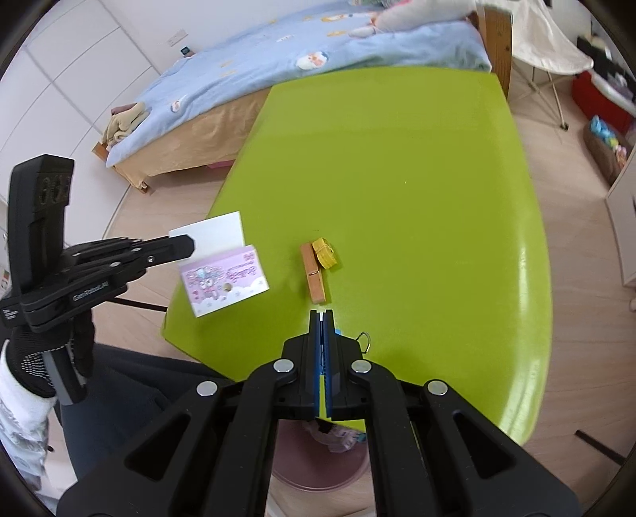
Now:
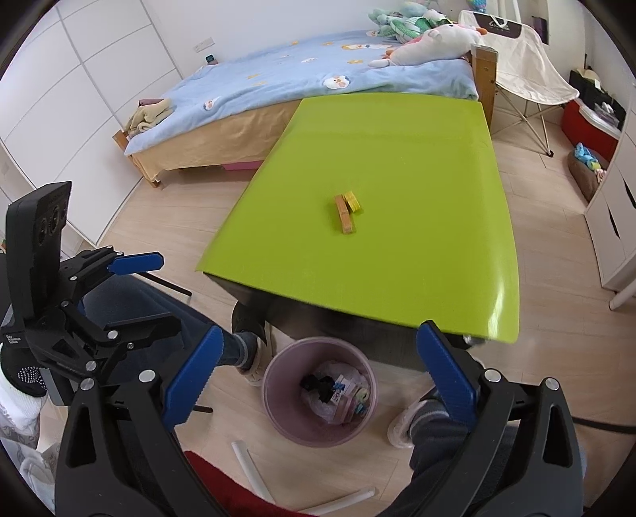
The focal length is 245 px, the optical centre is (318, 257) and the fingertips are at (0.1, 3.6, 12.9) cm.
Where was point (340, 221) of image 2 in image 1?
[308, 288]
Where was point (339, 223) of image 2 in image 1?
[307, 290]
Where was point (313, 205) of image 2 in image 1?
[274, 257]
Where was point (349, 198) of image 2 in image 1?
[320, 251]
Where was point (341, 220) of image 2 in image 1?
[309, 287]
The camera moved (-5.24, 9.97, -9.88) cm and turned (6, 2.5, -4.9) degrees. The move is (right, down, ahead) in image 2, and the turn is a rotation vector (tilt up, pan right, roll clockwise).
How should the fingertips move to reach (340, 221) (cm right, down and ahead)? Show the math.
In image 1: (308, 288)
Lens distortion: small
With the camera's turn undone = (308, 288) rotated by (-6, -2.5, 4.9) degrees = (293, 313)
Disparity in y = 313 - 221 = 92 px
Pixels from centre = 313 - 257 = 56 px
Depth = (focal length × move down - pixels from centre × move ahead) / disparity = (245 × 9.97 - 56 × (-9.88)) / 92 = (2442.65 - (-553.28)) / 92 = 2995.93 / 92 = 32.6 cm
Right of the camera = (x - centre x) × depth / focal length = (340 - 318) × 32.6 / 245 = 2.9 cm
Down from the camera = (y - centre y) × depth / focal length = (221 - 257) × 32.6 / 245 = -4.8 cm
From the fingertips = (right, down, depth) - fingertips = (2.9, -4.8, 32.6) - (0.1, 3.6, 12.9) = (2.8, -8.4, 19.7) cm
Between the fingers? no
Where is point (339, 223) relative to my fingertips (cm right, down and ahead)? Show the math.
In image 1: (307, 290)
Lens distortion: small
With the camera's turn undone = (307, 290) rotated by (-6, -2.5, 4.9) degrees = (292, 315)
Disparity in y = 315 - 223 = 92 px
Pixels from centre = 315 - 257 = 58 px
Depth = (focal length × move down - pixels from centre × move ahead) / disparity = (245 × 9.97 - 58 × (-9.88)) / 92 = (2442.65 - (-573.04)) / 92 = 3015.69 / 92 = 32.8 cm
Right of the camera ≈ 2.9 cm
Down from the camera ≈ -4.7 cm
From the fingertips = (right, down, depth) - fingertips = (2.9, -4.7, 32.8) - (0.1, 3.6, 12.9) = (2.8, -8.3, 19.9) cm
Between the fingers? no
